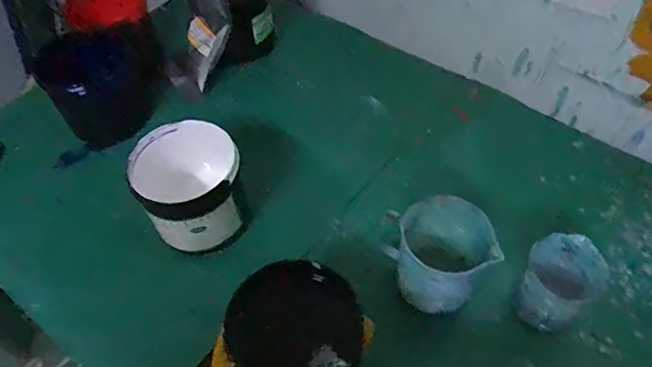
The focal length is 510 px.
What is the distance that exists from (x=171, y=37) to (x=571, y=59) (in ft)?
2.005

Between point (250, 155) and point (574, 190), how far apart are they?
47.6 centimetres

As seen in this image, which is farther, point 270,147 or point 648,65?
point 270,147

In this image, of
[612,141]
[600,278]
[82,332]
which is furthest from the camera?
[82,332]

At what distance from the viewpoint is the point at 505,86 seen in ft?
2.687

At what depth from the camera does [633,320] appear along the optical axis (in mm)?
564

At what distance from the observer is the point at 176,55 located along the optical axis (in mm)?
858

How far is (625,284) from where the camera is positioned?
0.591 meters

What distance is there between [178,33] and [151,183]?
0.306 metres

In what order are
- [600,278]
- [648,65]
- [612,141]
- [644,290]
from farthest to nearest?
[612,141]
[648,65]
[644,290]
[600,278]

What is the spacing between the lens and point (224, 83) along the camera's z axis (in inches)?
32.36

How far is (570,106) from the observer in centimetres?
75.7

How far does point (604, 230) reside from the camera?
637 mm

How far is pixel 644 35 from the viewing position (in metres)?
0.632

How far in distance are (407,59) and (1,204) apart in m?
0.716

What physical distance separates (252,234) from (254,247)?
0.066 feet

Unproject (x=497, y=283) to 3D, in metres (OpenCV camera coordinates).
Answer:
(0.202, 0.118, 0.597)

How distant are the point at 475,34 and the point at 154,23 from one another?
50.3 centimetres

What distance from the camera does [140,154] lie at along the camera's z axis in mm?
605

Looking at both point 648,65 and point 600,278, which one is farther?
point 648,65

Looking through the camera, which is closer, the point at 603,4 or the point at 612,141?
the point at 603,4

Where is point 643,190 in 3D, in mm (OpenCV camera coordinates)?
(423, 10, 676)

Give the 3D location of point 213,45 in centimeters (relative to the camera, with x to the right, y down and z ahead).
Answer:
(-17.7, -21.8, 80.1)
